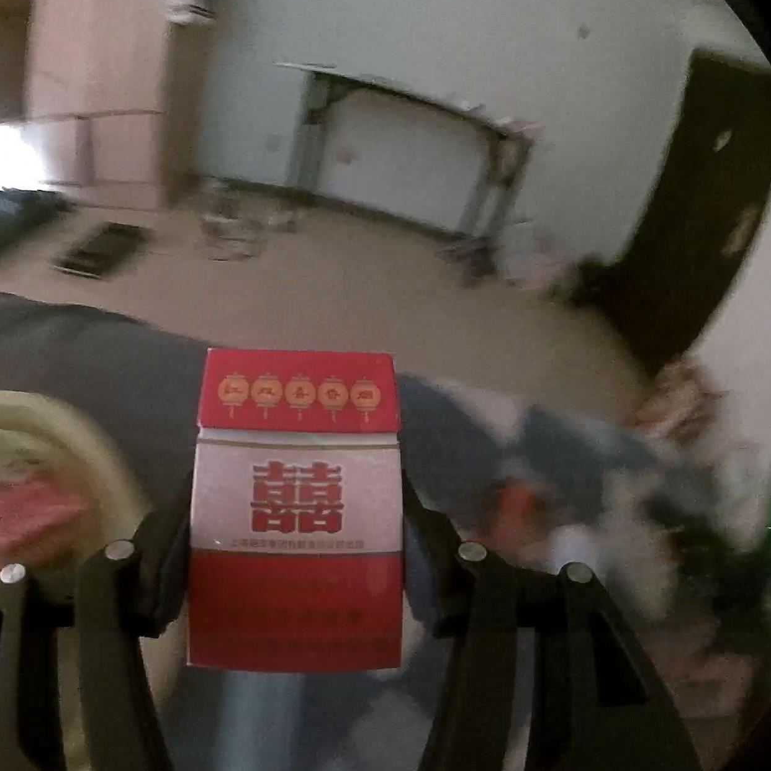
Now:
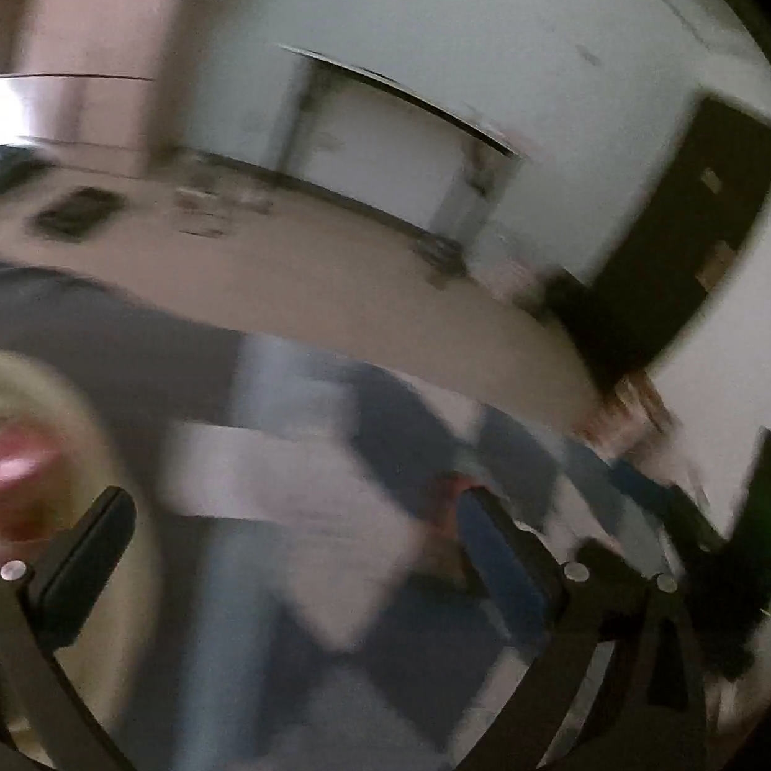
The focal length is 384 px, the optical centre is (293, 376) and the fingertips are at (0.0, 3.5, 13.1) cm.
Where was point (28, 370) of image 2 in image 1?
[51, 408]
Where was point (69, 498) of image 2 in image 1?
[101, 533]
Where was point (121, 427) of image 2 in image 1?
[151, 460]
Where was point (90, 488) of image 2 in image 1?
[122, 525]
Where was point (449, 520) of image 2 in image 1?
[499, 529]
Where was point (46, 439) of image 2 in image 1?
[73, 479]
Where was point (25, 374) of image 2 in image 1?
[48, 412]
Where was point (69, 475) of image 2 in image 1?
[97, 514]
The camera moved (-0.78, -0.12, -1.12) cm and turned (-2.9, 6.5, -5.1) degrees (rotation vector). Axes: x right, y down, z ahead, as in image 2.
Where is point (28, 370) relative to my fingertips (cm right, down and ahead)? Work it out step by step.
Same point in image 1: (51, 408)
Lens distortion: too large to triangulate
Depth ≈ 21.3 cm
Right of the camera ≈ -17.9 cm
Down from the camera ≈ -0.4 cm
From the fingertips = (right, down, depth) - fingertips = (-17.9, -0.4, 21.3) - (0.0, 3.5, 13.1) = (-17.9, -3.9, 8.2) cm
If I closed now, would that point be between the fingertips? no
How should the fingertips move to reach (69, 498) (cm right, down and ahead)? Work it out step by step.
Same point in image 1: (101, 533)
Lens distortion: too large to triangulate
Depth ≈ 17.9 cm
Right of the camera ≈ -12.5 cm
Down from the camera ≈ 6.8 cm
From the fingertips = (right, down, depth) - fingertips = (-12.5, 6.8, 17.9) - (0.0, 3.5, 13.1) = (-12.5, 3.3, 4.8) cm
If I closed now, would that point be between the fingertips? no
